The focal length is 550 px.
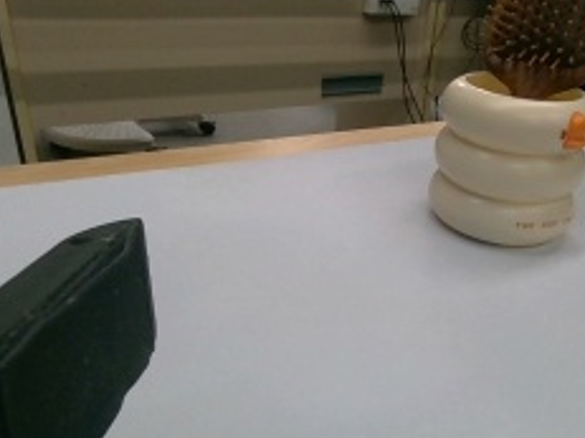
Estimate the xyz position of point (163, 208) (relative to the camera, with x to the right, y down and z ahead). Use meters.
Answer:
(-0.089, -0.007, 0.396)

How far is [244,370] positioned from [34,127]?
1327 mm

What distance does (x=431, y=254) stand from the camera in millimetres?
346

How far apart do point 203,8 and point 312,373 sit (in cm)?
133.7

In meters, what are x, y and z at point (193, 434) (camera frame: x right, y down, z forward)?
(-0.038, 0.085, 0.224)

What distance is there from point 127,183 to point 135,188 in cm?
1.2

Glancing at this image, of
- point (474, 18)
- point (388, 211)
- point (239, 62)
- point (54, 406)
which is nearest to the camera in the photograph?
point (54, 406)

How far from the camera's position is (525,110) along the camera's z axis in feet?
1.024

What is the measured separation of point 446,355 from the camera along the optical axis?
263 millimetres

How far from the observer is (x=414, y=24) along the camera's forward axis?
64.85 inches

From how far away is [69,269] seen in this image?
0.255ft

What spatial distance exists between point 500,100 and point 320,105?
1.395 m

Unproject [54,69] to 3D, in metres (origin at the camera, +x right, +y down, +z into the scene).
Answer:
(-0.559, -0.356, 1.361)

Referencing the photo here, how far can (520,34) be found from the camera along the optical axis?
13.80 inches

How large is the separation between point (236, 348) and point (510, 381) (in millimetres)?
130

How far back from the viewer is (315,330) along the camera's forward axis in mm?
281

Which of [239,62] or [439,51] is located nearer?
[239,62]

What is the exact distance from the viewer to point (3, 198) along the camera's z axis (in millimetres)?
404

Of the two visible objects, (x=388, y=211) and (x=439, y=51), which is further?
(x=439, y=51)

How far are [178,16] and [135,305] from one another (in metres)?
1.444

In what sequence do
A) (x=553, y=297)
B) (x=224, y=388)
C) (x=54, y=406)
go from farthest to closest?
(x=553, y=297) > (x=224, y=388) > (x=54, y=406)

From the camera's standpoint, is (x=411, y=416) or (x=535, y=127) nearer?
(x=411, y=416)

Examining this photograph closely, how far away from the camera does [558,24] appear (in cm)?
33.7
